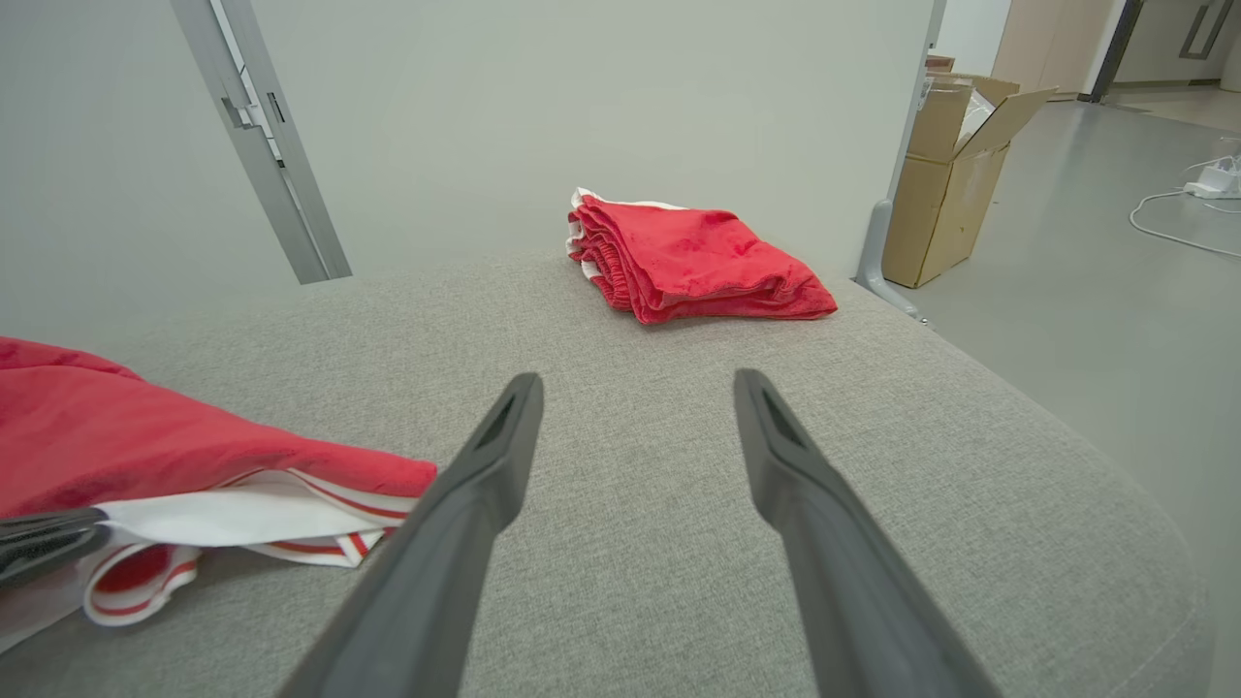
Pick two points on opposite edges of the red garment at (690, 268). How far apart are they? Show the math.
Real size ≈ 21.4 cm
Edges: (569, 250), (825, 289)
Size in the image = √((825 - 569)² + (289 - 250)²) = 259 px
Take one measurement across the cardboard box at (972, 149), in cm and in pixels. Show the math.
Real size ≈ 45.1 cm
Edges: (939, 275), (992, 78)
Size in the image = √((992 - 939)² + (275 - 78)²) = 204 px
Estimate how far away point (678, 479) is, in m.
0.229
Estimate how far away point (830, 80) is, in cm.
76.0
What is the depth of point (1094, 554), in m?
0.197
